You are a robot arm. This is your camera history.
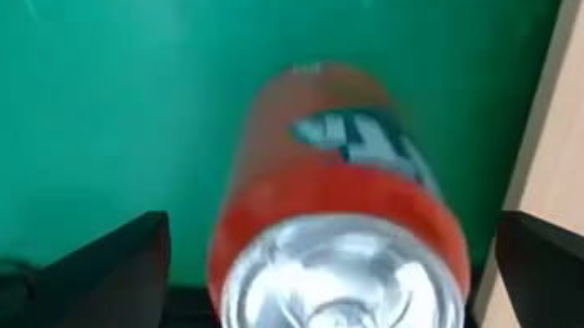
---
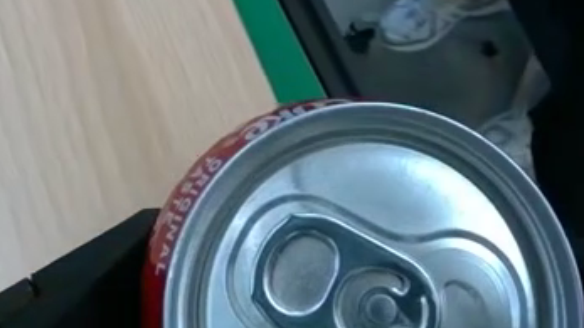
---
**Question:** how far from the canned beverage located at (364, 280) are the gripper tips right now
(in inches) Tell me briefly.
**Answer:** Around 1.2 inches, I'd say.

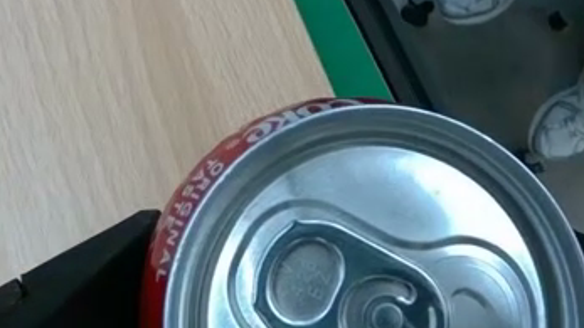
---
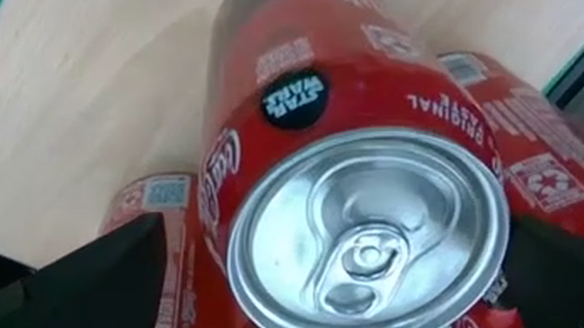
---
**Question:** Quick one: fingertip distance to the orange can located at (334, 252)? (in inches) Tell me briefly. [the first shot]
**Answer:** It measures 0.7 inches.

